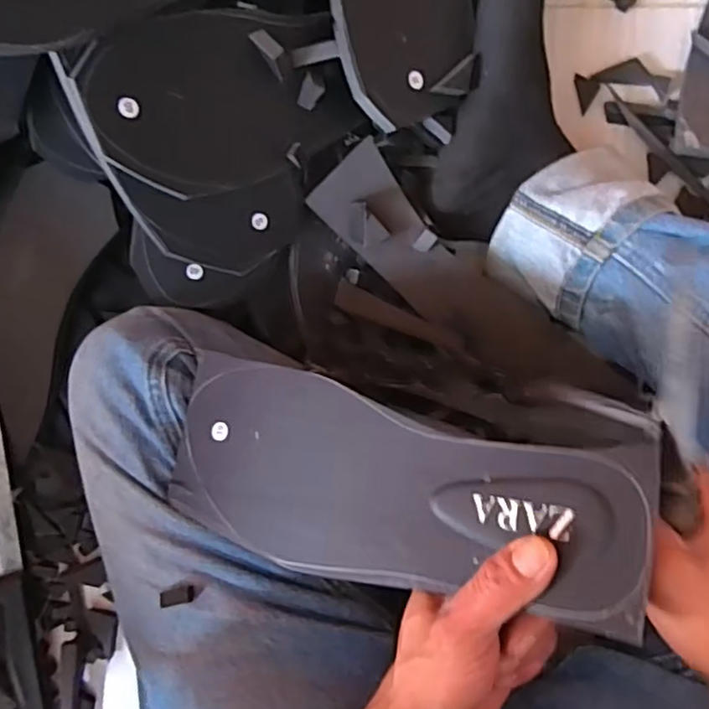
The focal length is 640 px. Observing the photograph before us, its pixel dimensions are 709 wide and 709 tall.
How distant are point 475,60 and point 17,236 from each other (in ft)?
1.14

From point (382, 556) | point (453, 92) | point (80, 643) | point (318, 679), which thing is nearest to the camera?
point (382, 556)

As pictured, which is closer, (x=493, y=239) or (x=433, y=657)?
(x=433, y=657)

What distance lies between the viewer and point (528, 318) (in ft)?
1.50

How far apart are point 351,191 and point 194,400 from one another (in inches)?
6.91

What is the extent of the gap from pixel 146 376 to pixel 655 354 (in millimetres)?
315

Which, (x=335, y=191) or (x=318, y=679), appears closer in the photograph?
(x=318, y=679)

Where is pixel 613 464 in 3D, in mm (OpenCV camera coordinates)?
(113, 48, 280)

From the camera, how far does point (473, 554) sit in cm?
29.8

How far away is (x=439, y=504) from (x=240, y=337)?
0.676 feet

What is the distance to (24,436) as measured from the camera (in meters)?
0.52

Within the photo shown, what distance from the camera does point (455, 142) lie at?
1.468 ft

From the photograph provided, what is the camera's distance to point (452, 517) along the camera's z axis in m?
0.30

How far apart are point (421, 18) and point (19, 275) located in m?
0.34

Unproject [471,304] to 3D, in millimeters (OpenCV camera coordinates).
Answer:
(83, -36, 457)

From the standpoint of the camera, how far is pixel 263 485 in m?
0.36

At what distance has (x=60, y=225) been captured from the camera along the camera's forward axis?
460mm

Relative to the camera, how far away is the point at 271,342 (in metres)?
0.47

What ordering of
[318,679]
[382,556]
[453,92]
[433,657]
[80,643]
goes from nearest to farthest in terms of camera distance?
[433,657]
[382,556]
[318,679]
[453,92]
[80,643]

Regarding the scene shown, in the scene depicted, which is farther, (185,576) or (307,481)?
(185,576)

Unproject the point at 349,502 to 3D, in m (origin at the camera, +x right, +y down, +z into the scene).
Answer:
(-0.003, 0.077, 0.335)

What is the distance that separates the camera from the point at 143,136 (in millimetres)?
376

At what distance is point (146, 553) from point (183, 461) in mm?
64
